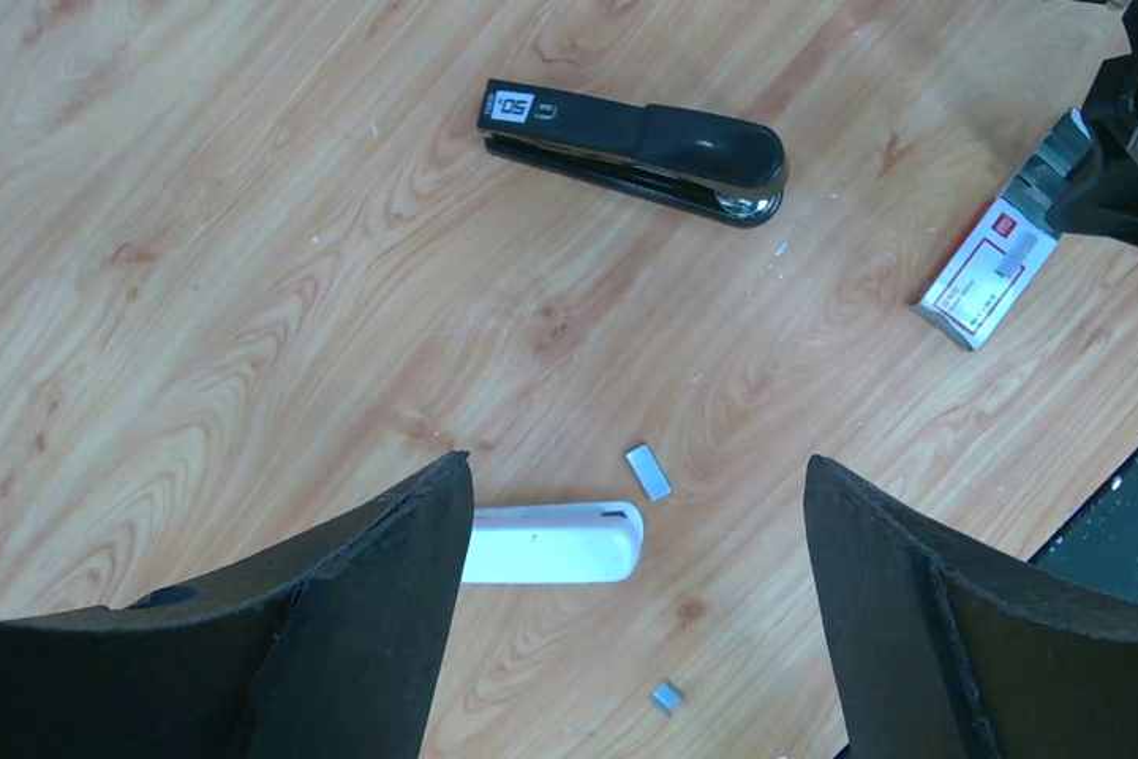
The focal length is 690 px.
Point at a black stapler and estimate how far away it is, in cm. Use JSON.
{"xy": [697, 162], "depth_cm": 28.9}
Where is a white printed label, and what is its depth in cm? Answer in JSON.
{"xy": [511, 106], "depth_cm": 31.3}
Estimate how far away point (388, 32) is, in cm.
34.8
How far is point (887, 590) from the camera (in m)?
0.099
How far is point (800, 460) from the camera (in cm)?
36.2
